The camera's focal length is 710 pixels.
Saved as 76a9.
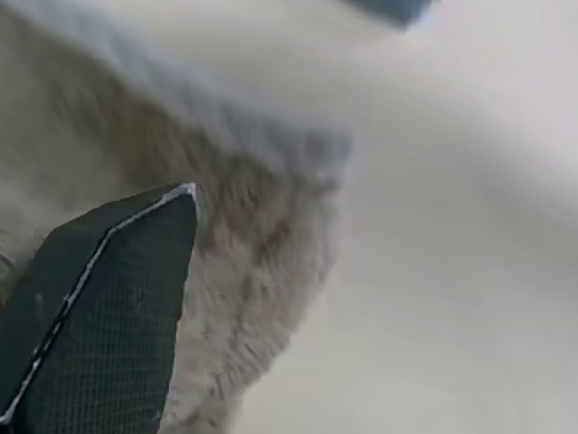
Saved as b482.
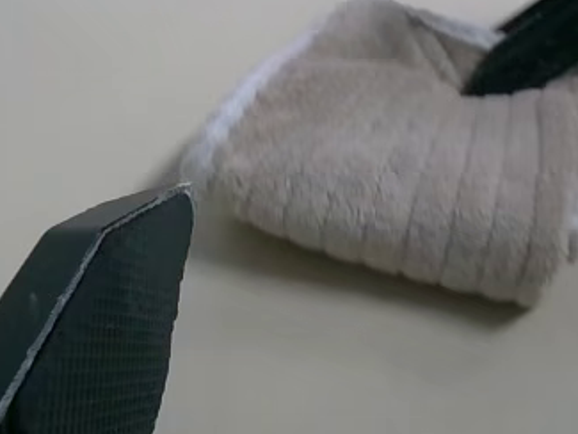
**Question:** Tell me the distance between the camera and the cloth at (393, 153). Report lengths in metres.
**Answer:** About 0.229 m

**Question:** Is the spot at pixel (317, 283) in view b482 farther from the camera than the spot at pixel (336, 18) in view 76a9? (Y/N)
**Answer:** N

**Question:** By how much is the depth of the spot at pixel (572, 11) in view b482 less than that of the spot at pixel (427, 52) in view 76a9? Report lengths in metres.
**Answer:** 0.085 m

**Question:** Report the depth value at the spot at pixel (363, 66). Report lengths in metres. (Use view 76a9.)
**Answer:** About 0.317 m

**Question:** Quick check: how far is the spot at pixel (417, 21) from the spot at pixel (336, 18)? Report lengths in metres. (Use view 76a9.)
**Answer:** About 0.042 m

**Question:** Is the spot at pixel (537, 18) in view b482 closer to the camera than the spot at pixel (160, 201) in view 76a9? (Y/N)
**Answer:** N

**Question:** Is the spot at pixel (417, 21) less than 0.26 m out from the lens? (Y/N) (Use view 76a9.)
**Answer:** N

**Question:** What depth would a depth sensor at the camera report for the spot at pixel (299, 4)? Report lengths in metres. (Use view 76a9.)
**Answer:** About 0.340 m

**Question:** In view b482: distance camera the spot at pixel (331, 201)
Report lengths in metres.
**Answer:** About 0.218 m

